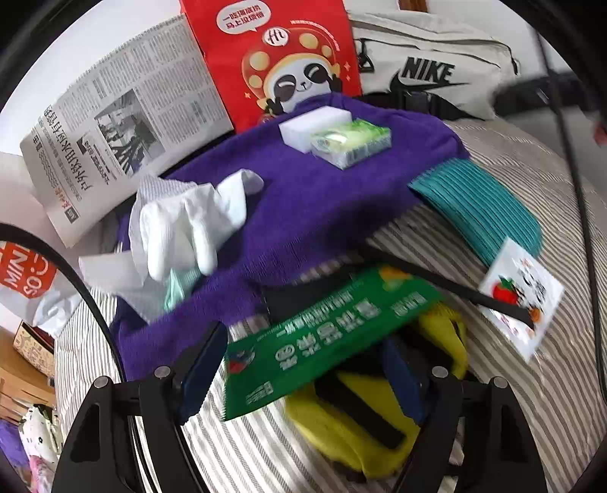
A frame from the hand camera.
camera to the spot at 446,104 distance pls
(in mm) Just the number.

249

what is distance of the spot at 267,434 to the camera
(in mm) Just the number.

108

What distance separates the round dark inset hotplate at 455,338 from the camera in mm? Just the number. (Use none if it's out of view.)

none

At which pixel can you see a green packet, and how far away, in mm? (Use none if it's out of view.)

321,334, 112 millimeters

